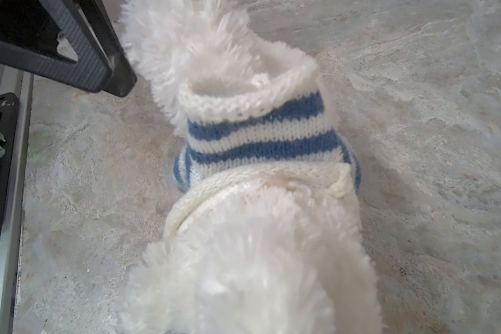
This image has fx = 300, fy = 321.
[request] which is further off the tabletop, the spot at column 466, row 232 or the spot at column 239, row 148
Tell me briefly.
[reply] The spot at column 239, row 148 is higher.
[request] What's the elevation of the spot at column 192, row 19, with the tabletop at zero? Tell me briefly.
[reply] Its height is 194 millimetres.
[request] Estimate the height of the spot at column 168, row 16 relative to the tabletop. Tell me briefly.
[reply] Its height is 195 millimetres.
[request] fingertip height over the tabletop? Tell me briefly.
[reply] The drop is 157 millimetres.
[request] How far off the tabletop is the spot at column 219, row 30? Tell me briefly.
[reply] It's 191 millimetres up.
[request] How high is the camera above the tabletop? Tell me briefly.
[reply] The camera is at 262 millimetres.
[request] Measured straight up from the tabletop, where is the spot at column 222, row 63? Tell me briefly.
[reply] Its height is 187 millimetres.
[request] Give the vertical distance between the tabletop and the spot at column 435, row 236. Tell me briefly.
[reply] It's 0 millimetres up.
